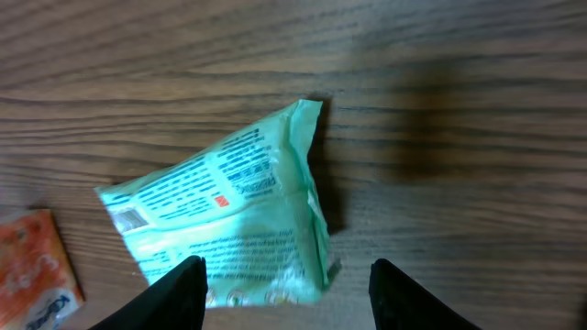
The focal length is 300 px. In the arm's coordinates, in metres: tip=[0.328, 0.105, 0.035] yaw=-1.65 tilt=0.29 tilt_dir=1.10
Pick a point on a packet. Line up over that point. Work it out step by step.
Packet: pixel (225, 207)
Going straight down, the gripper lands at: (304, 240)
Gap right in the picture ≈ -0.035 m
Gap up in the picture ≈ 0.007 m
Picture right, in the arm's axes = (cos(yaw), sin(yaw)) = (cos(-1.65), sin(-1.65)) = (-0.079, -0.997)
Picture up, in the arm's axes = (-sin(yaw), cos(yaw)) = (0.997, -0.079)
Move = gap right × picture right + gap up × picture up = -0.035 × (-0.079, -0.997) + 0.007 × (0.997, -0.079) = (0.010, 0.034) m
New position = tip + move = (0.328, 0.105) + (0.010, 0.034) = (0.338, 0.139) m
Length of the move = √(0.010² + 0.034²) = 0.035 m
Lined up before the move (within 0.02 m)? 0.035 ≥ 0.02, so no
